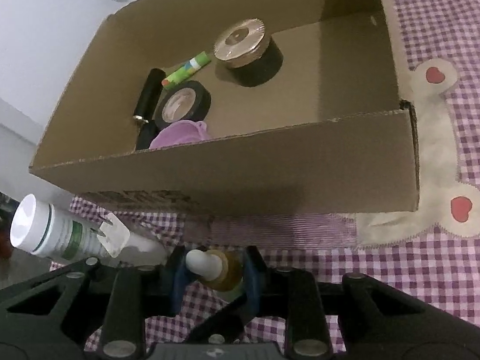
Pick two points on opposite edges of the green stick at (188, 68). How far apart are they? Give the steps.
Real span ≈ 6.7 cm
Edge pixels: (163, 88), (208, 54)
Apparent span = sqrt((208 - 163)^2 + (88 - 54)^2) = 56 px
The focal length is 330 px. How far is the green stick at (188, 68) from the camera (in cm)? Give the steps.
Distance = focal length * real span / apparent span = 330 * 6.7 / 56 = 39.5 cm
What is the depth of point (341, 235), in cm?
18.9
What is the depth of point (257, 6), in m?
0.295
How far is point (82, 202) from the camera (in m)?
0.364
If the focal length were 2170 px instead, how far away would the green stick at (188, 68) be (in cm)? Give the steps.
Distance = focal length * real span / apparent span = 2170 * 6.7 / 56 = 259.6 cm
